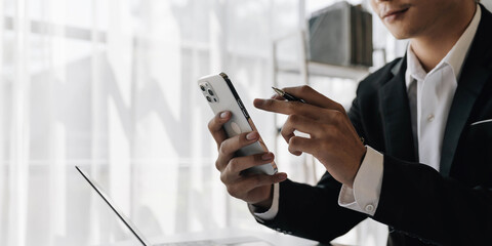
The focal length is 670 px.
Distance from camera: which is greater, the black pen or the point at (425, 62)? The point at (425, 62)
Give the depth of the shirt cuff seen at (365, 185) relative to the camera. 90.1 cm
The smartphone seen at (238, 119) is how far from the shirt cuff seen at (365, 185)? 19.8 cm
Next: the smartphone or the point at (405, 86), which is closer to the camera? The smartphone
